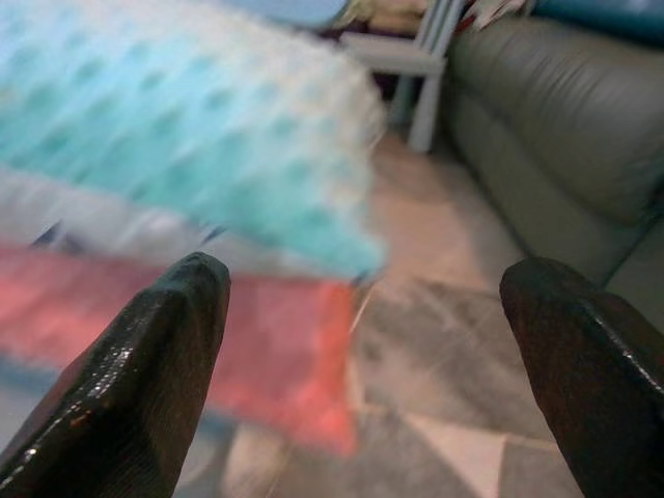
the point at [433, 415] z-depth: 0.609 meters
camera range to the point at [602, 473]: 0.067 meters
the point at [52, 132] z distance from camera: 0.155 meters
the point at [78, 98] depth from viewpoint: 0.154 meters
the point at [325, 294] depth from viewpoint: 0.187 meters
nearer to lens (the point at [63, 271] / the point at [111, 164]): the point at [111, 164]
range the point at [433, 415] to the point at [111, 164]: 0.576 meters
